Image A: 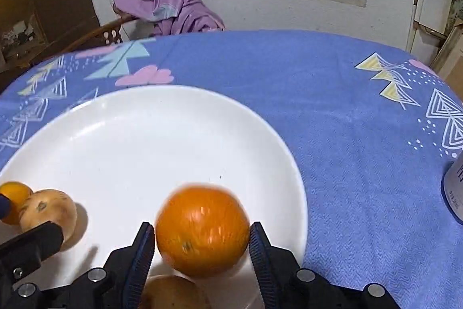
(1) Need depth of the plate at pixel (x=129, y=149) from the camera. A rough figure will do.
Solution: 0.22 m
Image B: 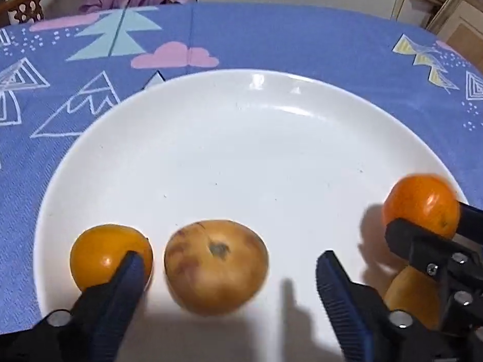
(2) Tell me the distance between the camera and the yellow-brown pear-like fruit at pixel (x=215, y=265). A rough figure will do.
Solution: 0.13 m
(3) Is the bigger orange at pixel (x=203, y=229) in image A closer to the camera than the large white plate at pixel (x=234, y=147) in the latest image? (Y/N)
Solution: Y
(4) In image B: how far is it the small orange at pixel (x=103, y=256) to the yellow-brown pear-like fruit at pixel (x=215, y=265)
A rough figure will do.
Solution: 0.05 m
